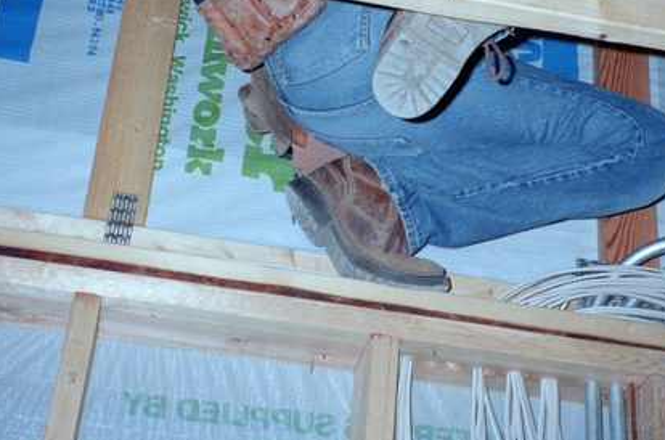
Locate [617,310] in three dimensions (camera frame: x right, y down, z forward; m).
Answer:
(0.57, 0.18, 1.76)

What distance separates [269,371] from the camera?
1.76 metres

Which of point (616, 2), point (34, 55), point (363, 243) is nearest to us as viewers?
point (616, 2)

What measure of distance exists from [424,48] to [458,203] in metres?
0.53

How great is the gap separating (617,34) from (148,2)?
1.15 m

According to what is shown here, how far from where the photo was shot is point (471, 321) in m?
1.68

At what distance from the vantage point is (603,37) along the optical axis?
1.20 m

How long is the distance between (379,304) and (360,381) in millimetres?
148

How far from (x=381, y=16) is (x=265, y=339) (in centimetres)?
65

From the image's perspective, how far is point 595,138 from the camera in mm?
1708

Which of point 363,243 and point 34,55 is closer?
point 363,243

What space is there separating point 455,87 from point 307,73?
271mm

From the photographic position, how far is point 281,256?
5.96 ft

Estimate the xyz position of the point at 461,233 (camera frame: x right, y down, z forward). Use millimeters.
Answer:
(265, 27, 1803)

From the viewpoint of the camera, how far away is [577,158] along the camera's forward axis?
172 centimetres

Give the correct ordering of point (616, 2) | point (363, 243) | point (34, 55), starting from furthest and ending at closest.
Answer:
point (34, 55), point (363, 243), point (616, 2)

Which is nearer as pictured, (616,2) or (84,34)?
(616,2)

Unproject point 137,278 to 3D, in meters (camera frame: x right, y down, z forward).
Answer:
(-0.35, 0.10, 1.62)

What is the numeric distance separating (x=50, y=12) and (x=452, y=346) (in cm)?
115

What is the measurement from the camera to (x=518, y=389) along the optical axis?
1.71 metres

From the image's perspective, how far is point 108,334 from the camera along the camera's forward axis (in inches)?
68.9

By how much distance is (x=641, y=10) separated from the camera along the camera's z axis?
3.87 feet
